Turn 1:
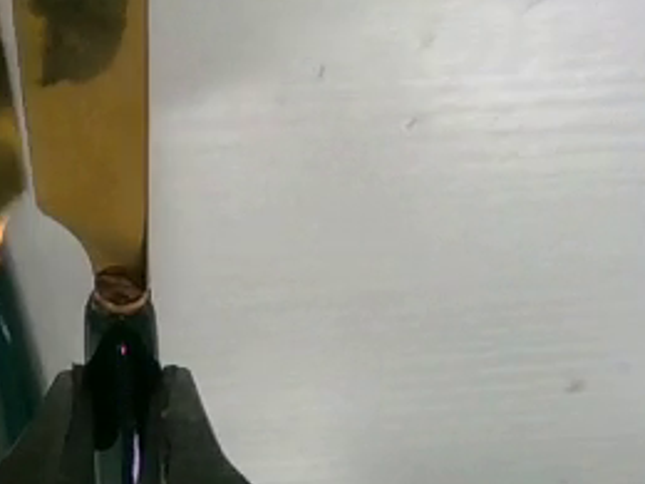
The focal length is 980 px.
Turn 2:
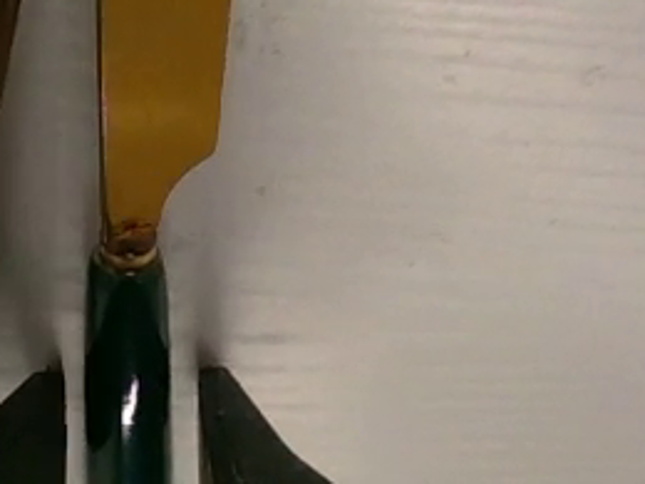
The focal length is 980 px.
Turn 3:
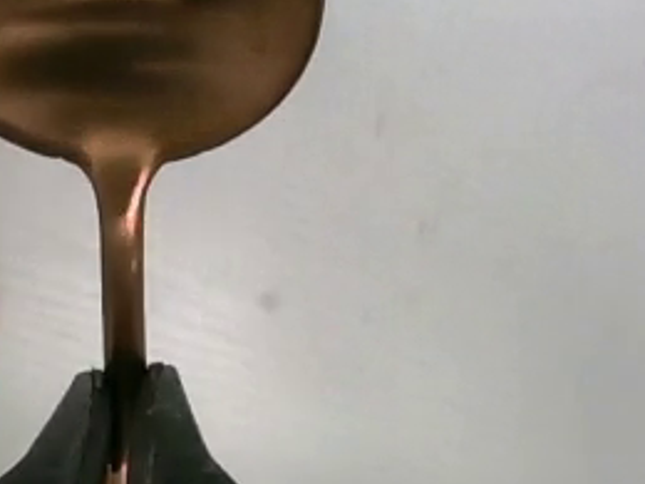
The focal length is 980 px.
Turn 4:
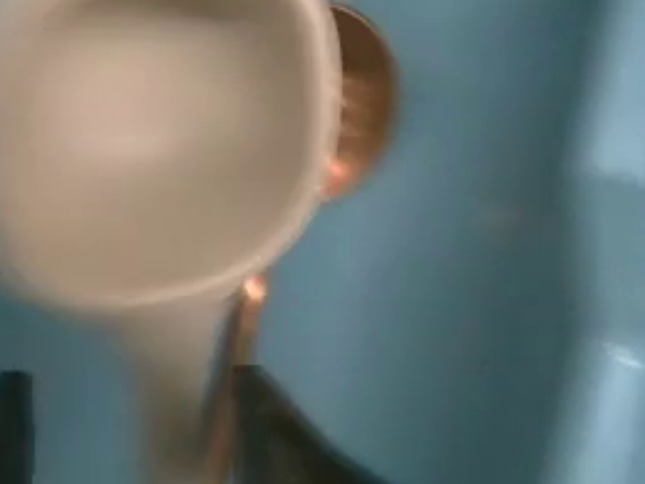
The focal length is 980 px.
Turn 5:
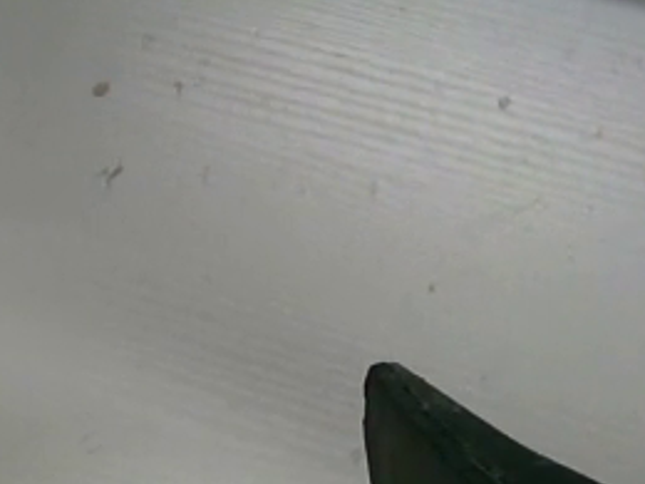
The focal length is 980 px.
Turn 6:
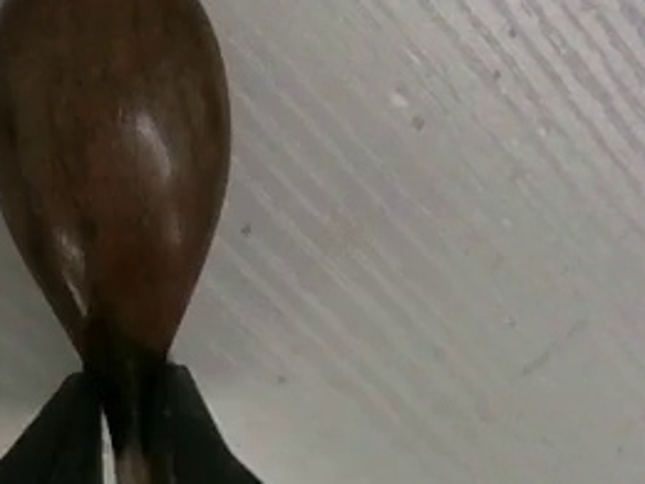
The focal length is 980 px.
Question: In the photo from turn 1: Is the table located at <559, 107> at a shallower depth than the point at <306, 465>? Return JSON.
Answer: {"estimate": true}

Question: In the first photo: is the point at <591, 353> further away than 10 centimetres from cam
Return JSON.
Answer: {"estimate": true}

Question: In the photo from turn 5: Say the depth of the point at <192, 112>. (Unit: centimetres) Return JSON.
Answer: {"estimate_cm": 31.1}

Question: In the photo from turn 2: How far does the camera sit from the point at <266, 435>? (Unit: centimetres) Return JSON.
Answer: {"estimate_cm": 11.1}

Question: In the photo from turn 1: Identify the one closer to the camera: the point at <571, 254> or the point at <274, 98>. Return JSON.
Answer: {"estimate": "point at <274, 98>"}

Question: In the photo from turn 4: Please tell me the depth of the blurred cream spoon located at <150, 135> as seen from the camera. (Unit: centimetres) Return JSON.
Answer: {"estimate_cm": 15.2}

